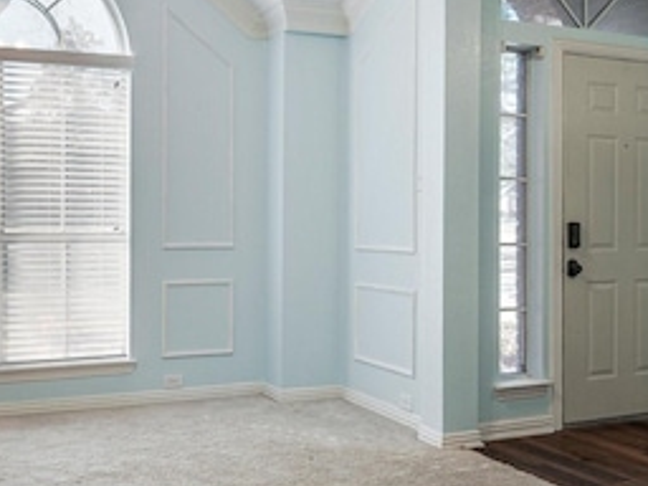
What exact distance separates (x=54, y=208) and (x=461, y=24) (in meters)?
2.67

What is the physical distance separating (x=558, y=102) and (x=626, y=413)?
6.18ft

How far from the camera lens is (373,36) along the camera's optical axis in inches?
218

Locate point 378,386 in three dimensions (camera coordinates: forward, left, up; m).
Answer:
(5.45, -0.33, -0.87)

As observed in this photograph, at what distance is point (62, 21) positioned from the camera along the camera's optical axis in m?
5.51

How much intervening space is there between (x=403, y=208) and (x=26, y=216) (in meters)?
2.27

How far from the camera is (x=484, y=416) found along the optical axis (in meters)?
4.89

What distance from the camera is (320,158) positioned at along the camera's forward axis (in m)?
5.86

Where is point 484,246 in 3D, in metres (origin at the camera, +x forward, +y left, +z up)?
(4.91, -0.88, -0.02)

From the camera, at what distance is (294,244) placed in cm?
579

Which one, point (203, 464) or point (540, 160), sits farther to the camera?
point (540, 160)

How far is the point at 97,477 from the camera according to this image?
160 inches

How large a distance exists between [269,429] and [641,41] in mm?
3172

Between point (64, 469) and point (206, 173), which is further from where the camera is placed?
point (206, 173)

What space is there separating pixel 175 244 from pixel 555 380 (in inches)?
97.7

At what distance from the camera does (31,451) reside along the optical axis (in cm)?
449

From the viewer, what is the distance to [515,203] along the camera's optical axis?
514 centimetres

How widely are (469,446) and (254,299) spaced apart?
191cm

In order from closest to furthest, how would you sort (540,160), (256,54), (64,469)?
(64,469) → (540,160) → (256,54)

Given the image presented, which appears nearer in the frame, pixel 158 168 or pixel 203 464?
pixel 203 464

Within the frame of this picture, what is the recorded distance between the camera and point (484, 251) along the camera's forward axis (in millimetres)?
4909

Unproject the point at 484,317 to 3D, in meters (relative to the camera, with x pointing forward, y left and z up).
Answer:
(4.93, -0.88, -0.41)

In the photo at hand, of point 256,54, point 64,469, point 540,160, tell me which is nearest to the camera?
point 64,469
